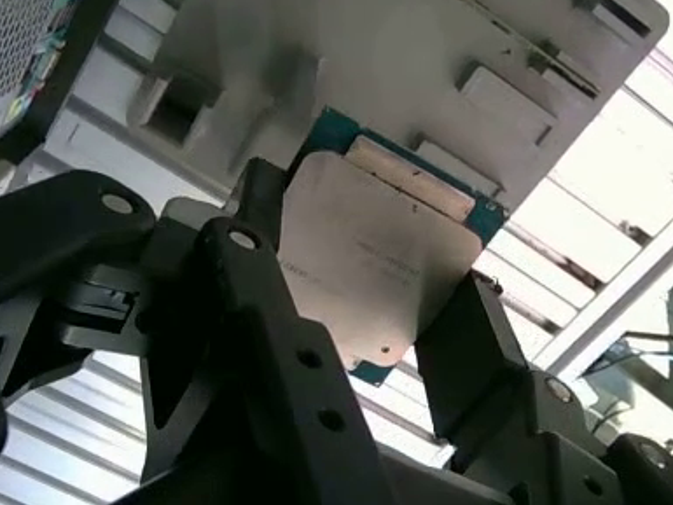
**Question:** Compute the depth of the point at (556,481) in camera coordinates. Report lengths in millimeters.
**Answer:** From the viewpoint of this photo, the point at (556,481) is 91 millimetres away.

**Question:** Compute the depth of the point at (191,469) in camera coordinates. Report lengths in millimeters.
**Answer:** From the viewpoint of this photo, the point at (191,469) is 76 millimetres away.

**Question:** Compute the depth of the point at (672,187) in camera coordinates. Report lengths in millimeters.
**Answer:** From the viewpoint of this photo, the point at (672,187) is 411 millimetres away.

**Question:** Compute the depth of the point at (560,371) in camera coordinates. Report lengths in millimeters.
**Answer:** From the viewpoint of this photo, the point at (560,371) is 471 millimetres away.

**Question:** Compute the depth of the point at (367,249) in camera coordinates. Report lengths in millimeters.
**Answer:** From the viewpoint of this photo, the point at (367,249) is 146 millimetres away.

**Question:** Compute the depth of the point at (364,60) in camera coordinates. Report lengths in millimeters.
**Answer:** From the viewpoint of this photo, the point at (364,60) is 369 millimetres away.

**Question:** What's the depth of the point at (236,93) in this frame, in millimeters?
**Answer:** As far as I can tell, the point at (236,93) is 376 millimetres from the camera.

